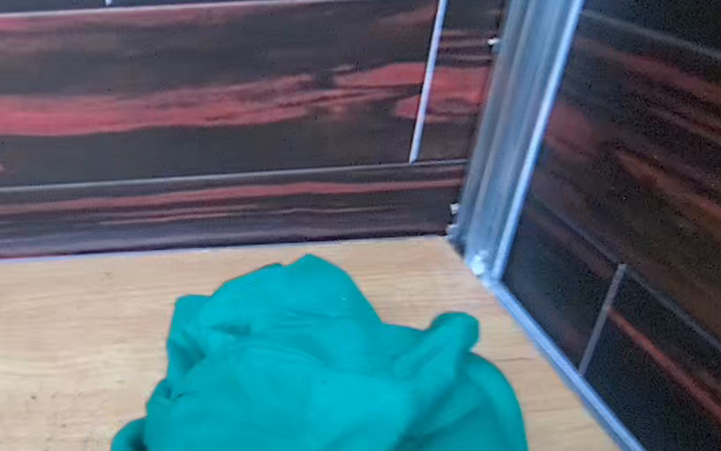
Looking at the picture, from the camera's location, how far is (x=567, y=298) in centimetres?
45.6

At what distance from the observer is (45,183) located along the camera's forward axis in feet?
1.32

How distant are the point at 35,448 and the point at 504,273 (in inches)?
14.63

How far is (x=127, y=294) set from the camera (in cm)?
37.5

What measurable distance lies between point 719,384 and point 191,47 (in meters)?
0.34

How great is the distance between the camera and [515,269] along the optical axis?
501 mm

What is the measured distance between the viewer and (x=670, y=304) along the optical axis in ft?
1.26

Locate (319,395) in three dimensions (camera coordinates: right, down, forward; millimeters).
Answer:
(-13, 52, 194)

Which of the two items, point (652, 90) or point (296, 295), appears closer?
point (296, 295)

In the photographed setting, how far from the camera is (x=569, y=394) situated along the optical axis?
0.36m

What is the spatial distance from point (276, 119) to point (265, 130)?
0.034ft

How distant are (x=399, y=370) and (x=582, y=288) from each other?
26.0 cm

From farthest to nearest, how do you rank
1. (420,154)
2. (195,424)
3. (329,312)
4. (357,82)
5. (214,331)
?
(420,154) → (357,82) → (329,312) → (214,331) → (195,424)

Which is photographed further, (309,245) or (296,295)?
(309,245)

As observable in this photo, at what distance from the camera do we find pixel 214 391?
0.642 feet

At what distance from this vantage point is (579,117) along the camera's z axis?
1.473 ft

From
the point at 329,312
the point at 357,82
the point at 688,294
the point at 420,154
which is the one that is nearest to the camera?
the point at 329,312

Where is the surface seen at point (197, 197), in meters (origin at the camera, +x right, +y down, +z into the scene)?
(-0.124, -0.021, 0.450)

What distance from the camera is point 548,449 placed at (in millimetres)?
320

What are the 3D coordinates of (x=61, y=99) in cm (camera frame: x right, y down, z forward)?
(-20.3, -8.5, 38.8)

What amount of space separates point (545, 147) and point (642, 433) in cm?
18.4

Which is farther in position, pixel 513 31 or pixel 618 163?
pixel 513 31

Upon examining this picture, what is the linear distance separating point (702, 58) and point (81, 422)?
0.35 m
